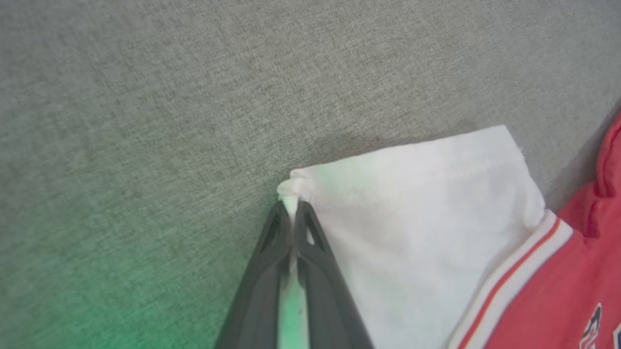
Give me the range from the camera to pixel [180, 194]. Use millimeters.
~97 millimeters
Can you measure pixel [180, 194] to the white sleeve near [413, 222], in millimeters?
~97 millimeters
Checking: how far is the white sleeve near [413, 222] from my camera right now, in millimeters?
~121 millimeters
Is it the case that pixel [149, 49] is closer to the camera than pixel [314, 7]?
yep
